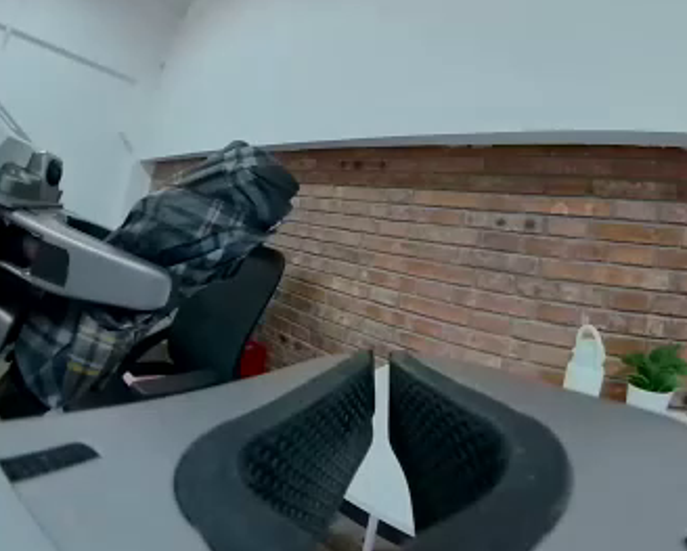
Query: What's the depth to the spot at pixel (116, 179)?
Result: Roughly 120 in.
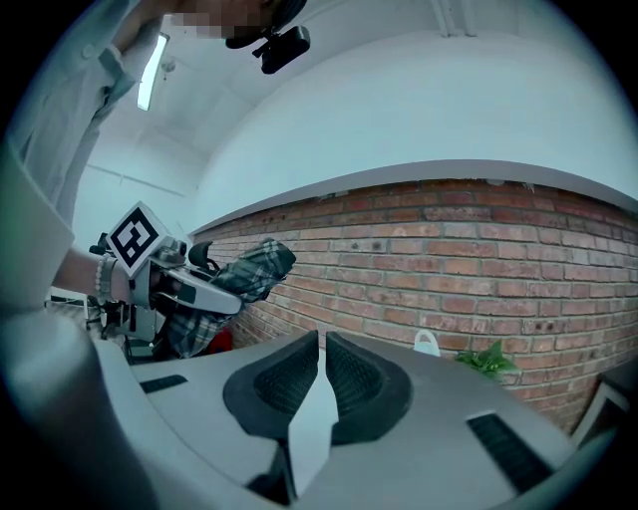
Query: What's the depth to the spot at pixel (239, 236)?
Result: Roughly 50 in.
